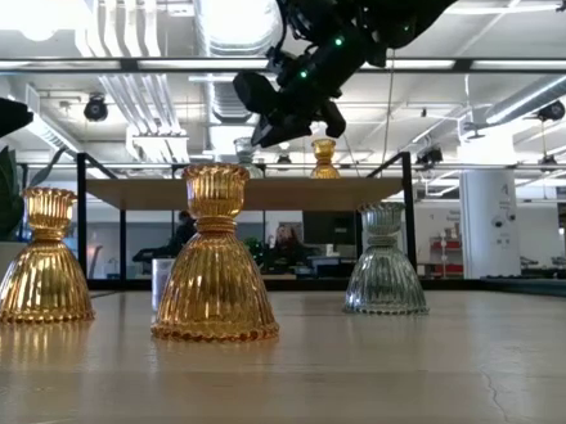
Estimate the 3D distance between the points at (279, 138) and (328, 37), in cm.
15.7
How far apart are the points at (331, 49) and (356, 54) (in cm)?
3.1
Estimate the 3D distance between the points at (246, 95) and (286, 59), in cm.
9.3
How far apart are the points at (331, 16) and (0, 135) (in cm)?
41.1
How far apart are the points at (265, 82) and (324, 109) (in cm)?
11.6
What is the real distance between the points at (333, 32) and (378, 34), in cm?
5.5
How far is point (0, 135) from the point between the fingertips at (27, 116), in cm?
3.9
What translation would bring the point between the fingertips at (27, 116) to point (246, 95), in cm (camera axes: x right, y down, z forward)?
23.8, -4.7, 8.1
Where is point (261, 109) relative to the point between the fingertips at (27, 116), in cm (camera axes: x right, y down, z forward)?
25.7, -3.0, 8.6
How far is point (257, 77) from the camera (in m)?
0.545
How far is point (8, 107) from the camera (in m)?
0.427
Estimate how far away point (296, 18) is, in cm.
54.2
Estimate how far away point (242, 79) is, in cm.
53.7
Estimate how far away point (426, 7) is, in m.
0.471
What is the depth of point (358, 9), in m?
0.503
